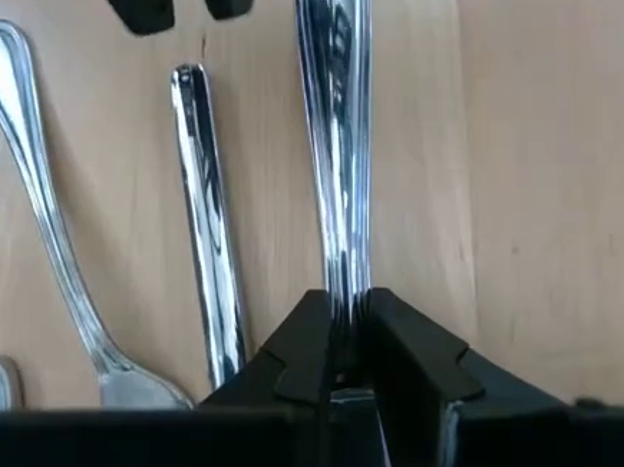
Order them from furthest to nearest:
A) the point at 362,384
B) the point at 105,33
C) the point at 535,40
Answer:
the point at 105,33 > the point at 535,40 > the point at 362,384

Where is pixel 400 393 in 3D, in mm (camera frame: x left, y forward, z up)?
(-15, 79, -27)

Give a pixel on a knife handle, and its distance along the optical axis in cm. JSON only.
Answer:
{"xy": [207, 212], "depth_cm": 12.2}

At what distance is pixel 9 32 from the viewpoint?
0.484ft

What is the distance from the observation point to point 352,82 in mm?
117

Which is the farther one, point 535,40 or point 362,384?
point 535,40

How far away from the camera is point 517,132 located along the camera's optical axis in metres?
0.12

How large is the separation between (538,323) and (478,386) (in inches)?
2.27

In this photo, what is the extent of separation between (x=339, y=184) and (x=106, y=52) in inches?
3.49

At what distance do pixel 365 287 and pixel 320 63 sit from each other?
0.06m

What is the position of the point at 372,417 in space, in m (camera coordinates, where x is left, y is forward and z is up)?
(-0.013, 0.098, -0.039)

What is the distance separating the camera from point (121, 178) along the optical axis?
5.25 inches

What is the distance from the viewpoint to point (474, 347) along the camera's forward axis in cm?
11.2

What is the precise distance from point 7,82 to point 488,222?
0.488 feet

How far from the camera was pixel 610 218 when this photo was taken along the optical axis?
0.11 m

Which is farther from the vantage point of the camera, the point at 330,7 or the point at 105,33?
the point at 105,33

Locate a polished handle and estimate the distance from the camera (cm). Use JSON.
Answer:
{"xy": [334, 153], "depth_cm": 11.4}

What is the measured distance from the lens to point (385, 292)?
0.10 meters

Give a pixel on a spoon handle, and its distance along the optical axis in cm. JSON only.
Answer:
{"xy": [32, 198], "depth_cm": 13.1}

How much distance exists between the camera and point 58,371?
0.410ft
